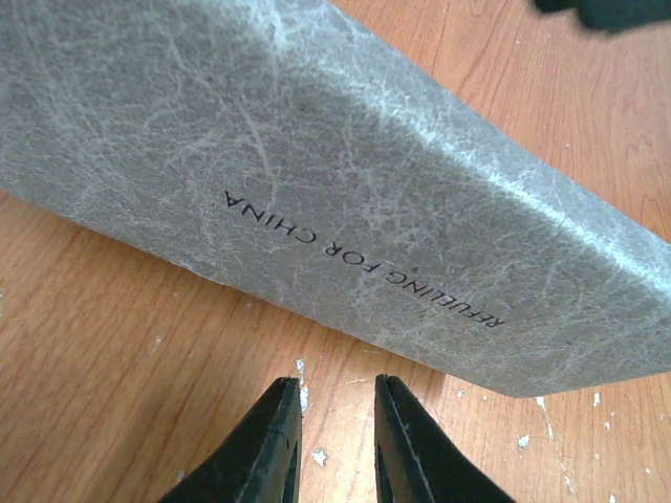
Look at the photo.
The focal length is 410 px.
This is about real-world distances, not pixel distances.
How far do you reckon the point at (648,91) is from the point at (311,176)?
0.427 metres
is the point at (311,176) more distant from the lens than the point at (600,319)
no
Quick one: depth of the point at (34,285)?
0.098 metres
